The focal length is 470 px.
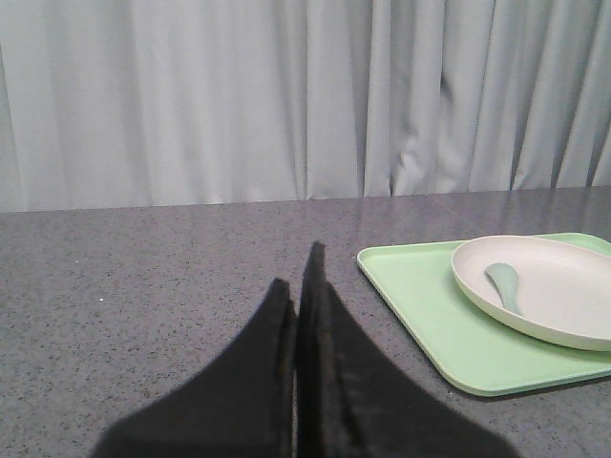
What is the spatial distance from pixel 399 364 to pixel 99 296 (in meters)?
0.321

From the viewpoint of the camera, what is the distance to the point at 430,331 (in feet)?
1.529

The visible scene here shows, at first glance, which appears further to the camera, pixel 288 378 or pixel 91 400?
pixel 91 400

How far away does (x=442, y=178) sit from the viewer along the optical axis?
2.931ft

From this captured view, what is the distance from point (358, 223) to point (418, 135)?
22.2 cm

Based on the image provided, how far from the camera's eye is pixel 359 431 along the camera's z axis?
61 mm

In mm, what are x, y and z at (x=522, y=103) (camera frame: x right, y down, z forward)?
(404, -195, 881)

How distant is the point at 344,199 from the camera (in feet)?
2.742

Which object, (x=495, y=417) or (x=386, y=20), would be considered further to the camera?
(x=386, y=20)

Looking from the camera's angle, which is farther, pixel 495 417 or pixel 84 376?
pixel 84 376

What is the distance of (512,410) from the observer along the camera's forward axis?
377 millimetres

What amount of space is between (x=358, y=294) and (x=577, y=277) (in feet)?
0.906

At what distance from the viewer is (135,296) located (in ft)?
1.677

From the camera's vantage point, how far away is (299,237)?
2.209 feet

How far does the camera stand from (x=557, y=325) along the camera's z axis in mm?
478

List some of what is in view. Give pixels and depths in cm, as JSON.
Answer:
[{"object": "tray", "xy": [421, 305], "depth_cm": 50.8}]

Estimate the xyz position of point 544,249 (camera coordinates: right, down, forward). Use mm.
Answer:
(312, 55, 617)

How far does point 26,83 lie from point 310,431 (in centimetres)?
72.6
